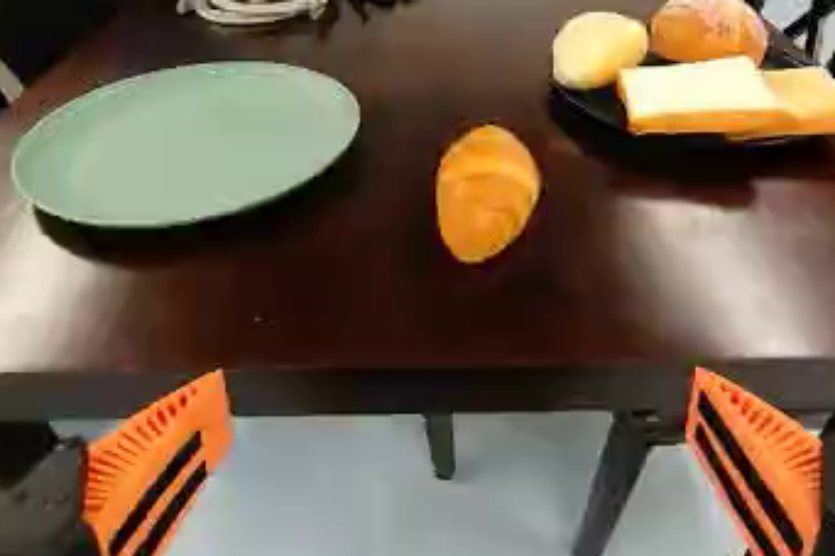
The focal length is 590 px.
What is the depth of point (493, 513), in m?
0.961
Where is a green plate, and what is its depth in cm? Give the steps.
Pixel: (189, 143)
Edges: (11, 173), (359, 119)
Span in pixels = sqrt((359 - 11)^2 + (173 - 119)^2) = 352 px
Actual span: about 25.2 cm
Depth = focal length * actual span / span in pixels = 590 * 25.2 / 352 = 42.2 cm
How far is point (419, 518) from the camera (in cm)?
95.1
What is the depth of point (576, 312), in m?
0.332
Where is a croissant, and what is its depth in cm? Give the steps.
Pixel: (488, 194)
Edges: (437, 194), (539, 194)
Span in pixels = 539 - 437 = 102 px
Actual span: about 6.5 cm
Depth = focal length * actual span / span in pixels = 590 * 6.5 / 102 = 37.6 cm
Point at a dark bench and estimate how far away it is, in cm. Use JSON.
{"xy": [630, 275], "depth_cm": 35.7}
